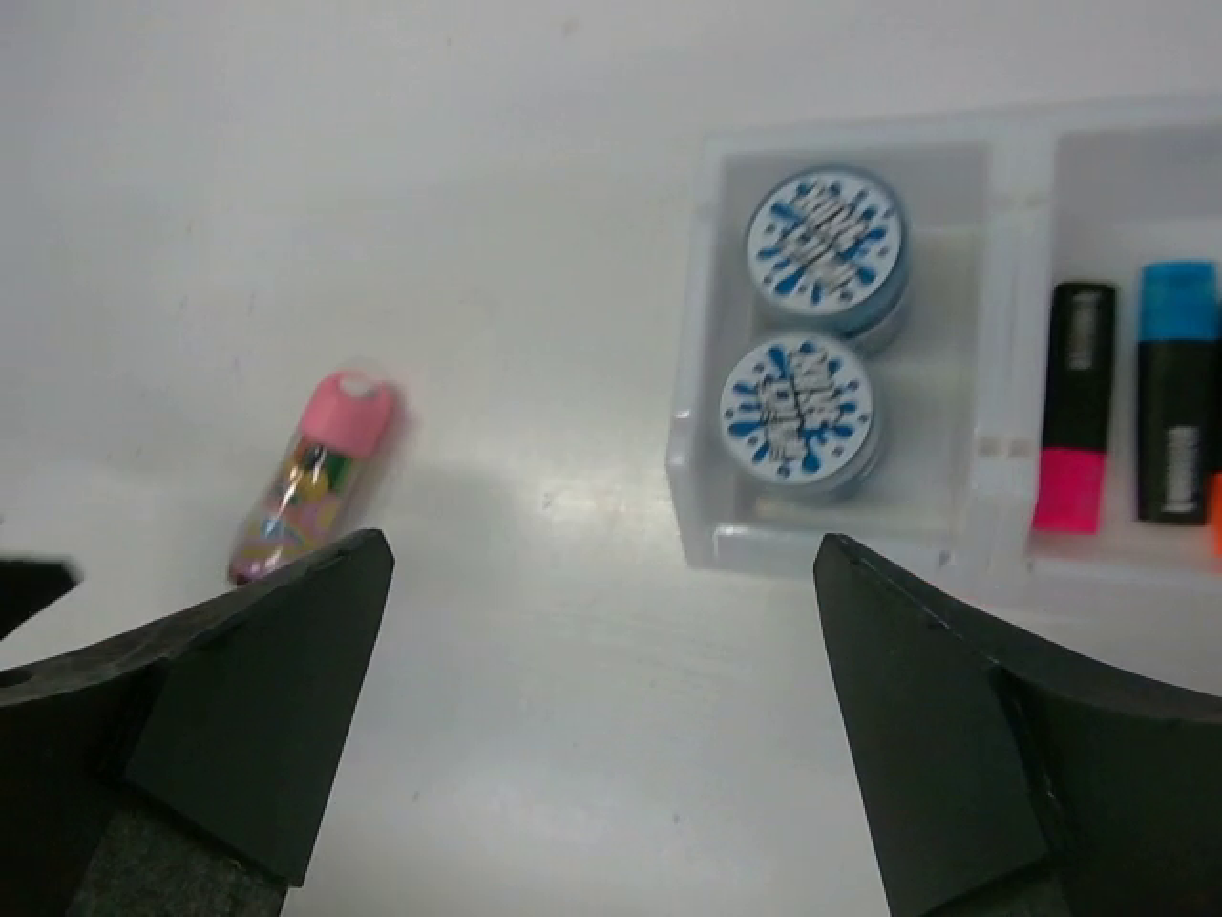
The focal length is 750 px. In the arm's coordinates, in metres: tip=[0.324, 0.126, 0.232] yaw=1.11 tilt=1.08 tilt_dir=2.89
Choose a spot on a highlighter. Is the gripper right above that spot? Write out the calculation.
Highlighter: at (1075, 392)
Spot straight below the gripper: (775, 566)
Gap right in the image ≈ 0.120 m
Gap up in the image ≈ 0.069 m
Image right, in the arm's axes = (cos(yaw), sin(yaw)) = (cos(1.11), sin(1.11)) = (0.445, 0.896)
Image up, in the arm's axes = (-sin(yaw), cos(yaw)) = (-0.896, 0.445)
Move = gap right × image right + gap up × image up = 0.120 × (0.445, 0.896) + 0.069 × (-0.896, 0.445) = (-0.008, 0.138) m
Target = tip + move = (0.324, 0.126) + (-0.008, 0.138) = (0.316, 0.264) m
Length of the move = √((-0.008)² + 0.138²) = 0.138 m
Lined up (within 0.02 m)? 0.138 ≥ 0.02, so no
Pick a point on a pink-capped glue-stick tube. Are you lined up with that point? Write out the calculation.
Pink-capped glue-stick tube: at (350, 411)
Spot straight below the gripper: (775, 566)
Gap right in the image ≈ -0.227 m
Gap up in the image ≈ 0.083 m
Image right, in the arm's axes = (cos(yaw), sin(yaw)) = (cos(1.11), sin(1.11)) = (0.445, 0.896)
Image up, in the arm's axes = (-sin(yaw), cos(yaw)) = (-0.896, 0.445)
Move = gap right × image right + gap up × image up = -0.227 × (0.445, 0.896) + 0.083 × (-0.896, 0.445) = (-0.175, -0.166) m
Target = tip + move = (0.324, 0.126) + (-0.175, -0.166) = (0.149, -0.040) m
Length of the move = √((-0.175)² + (-0.166)²) = 0.241 m
Lined up (within 0.02 m)? 0.241 ≥ 0.02, so no
